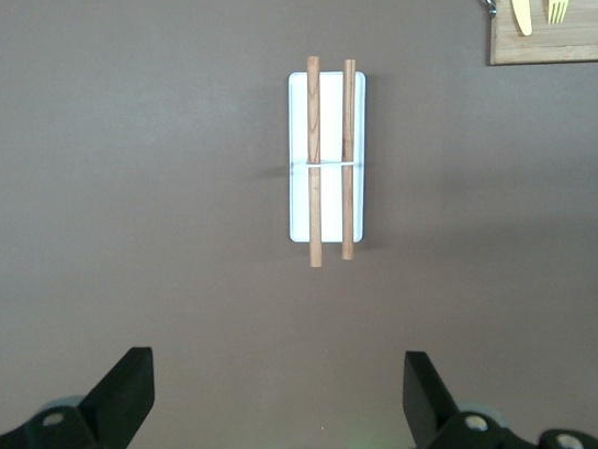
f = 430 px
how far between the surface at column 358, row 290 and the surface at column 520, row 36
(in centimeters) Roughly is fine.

roughly 42 cm

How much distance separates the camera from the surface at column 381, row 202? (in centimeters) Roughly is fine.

roughly 62 cm

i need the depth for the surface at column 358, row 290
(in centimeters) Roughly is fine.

roughly 65 cm

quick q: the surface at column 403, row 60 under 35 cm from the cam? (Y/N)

N

